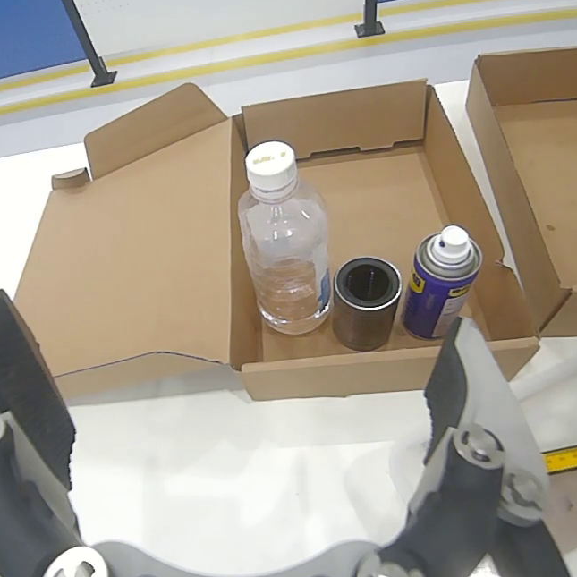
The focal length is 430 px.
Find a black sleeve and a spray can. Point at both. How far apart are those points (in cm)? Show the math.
Black sleeve: pixel (368, 289), depth: about 34.0 cm
Spray can: pixel (439, 283), depth: about 29.5 cm
Offset across the image: about 3.6 cm
Depth offset = 34.0 - 29.5 = 4.5 cm
Distance = sqrt(offset across the image^2 + depth offset^2) = sqrt(3.6^2 + 4.5^2) = 5.8 cm
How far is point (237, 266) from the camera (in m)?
0.382
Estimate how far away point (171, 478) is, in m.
0.345
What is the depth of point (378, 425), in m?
0.337
